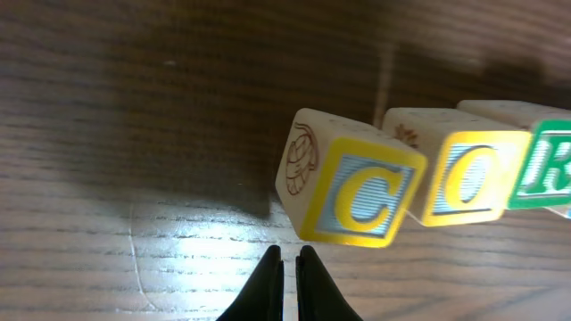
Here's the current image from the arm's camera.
From where the picture was taken, the spot at (78, 97) is about 7.8 cm away.
The segment joining the spot at (78, 97) and the spot at (363, 213) has a length of 8.3 cm.
From where the picture was taken, the spot at (67, 193) is about 8.7 cm away.
The distance between the lens and the spot at (356, 70) is 9.4 cm.
From the lens, the spot at (204, 251) is about 10.6 cm away.
The photo places the spot at (363, 213) at a depth of 7.8 cm.
The distance of the spot at (40, 139) from the spot at (67, 193) is about 1.7 cm.
The estimated depth of the spot at (40, 139) from the camera is 8.0 cm.
